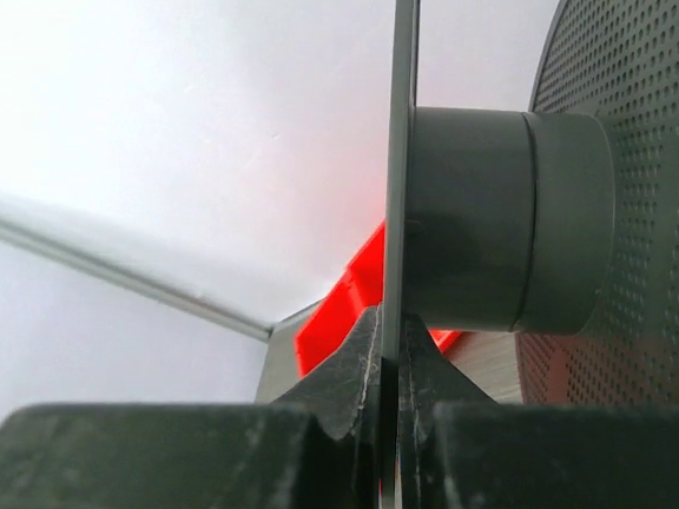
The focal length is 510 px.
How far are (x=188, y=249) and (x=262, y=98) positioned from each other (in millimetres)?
369

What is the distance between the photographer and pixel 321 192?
0.650 meters

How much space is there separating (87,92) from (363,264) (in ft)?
1.181

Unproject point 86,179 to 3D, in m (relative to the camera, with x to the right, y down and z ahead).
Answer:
(-0.341, -0.102, 0.739)

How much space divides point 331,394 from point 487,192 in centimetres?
8.6

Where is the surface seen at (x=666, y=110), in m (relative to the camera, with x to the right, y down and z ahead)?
(0.076, -0.034, 0.110)

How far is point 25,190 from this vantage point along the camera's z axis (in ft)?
2.620

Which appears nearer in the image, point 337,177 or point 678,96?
point 678,96

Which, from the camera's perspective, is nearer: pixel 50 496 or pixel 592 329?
pixel 50 496

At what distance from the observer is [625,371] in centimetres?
12.4

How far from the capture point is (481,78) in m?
0.460

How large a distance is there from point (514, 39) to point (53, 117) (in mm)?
532

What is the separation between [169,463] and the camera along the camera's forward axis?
0.108ft

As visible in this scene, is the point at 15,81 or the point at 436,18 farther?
the point at 15,81

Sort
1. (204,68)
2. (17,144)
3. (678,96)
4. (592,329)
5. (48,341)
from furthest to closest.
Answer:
(48,341) > (17,144) > (204,68) > (592,329) > (678,96)

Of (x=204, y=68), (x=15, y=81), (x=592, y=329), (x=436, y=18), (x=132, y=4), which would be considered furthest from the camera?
(x=15, y=81)

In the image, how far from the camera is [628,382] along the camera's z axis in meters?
0.121

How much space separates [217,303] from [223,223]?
0.273 m

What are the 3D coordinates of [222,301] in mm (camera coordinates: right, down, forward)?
(-214, 87, 978)

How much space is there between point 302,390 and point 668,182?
0.093 metres

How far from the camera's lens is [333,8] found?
44.2 centimetres

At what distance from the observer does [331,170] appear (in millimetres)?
610

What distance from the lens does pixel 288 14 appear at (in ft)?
1.505
